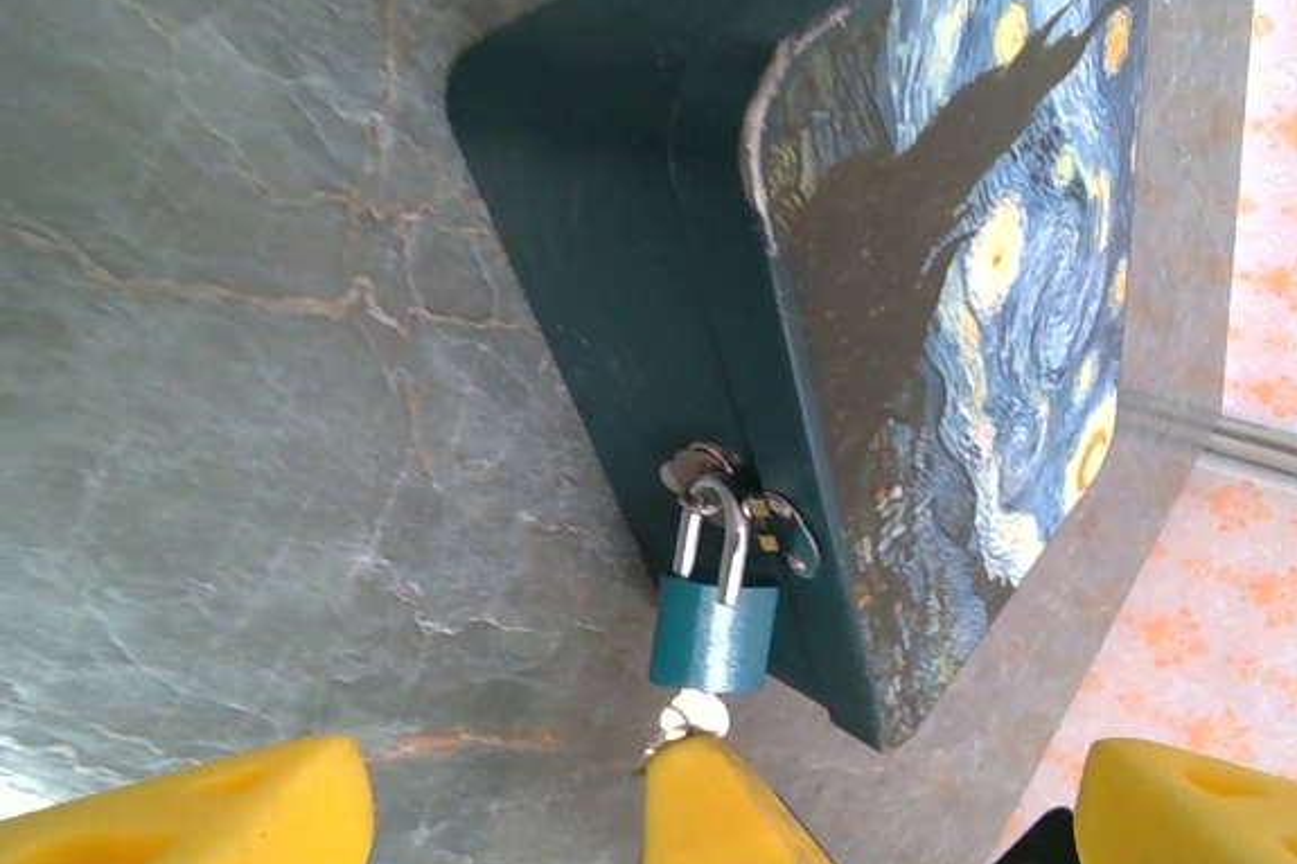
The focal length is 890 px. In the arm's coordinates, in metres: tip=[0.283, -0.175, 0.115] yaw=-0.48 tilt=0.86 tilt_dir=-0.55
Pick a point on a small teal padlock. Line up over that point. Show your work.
Small teal padlock: at (716, 632)
Where the gripper would land: (268, 467)
Gap right in the picture ~ 0.055 m
Gap up in the picture ~ -0.042 m
Picture right, in the arm's axes = (cos(yaw), sin(yaw)) = (cos(-0.48), sin(-0.48)) = (0.887, -0.462)
Picture up, in the arm's axes = (-sin(yaw), cos(yaw)) = (0.462, 0.887)
Move = gap right * picture right + gap up * picture up = 0.055 * (0.887, -0.462) + (-0.042) * (0.462, 0.887) = (0.029, -0.063) m
Target = tip + move = (0.283, -0.175) + (0.029, -0.063) = (0.312, -0.238) m
Length of the move = sqrt(0.029**2 + (-0.063)**2) = 0.069 m
Lined up already (within 0.02 m)? 0.069 >= 0.02, so no
